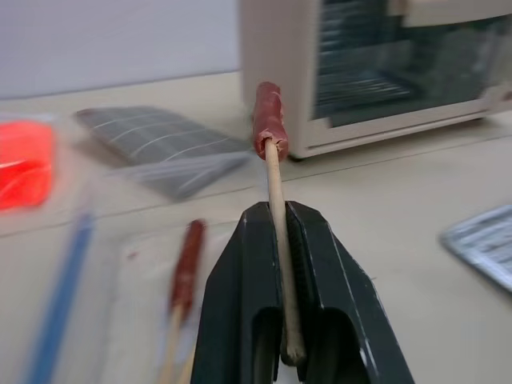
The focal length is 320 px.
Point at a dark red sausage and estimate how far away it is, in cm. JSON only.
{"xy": [274, 126], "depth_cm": 13.1}
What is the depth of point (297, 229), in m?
0.076
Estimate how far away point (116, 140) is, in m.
0.371
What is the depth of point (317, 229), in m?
0.074
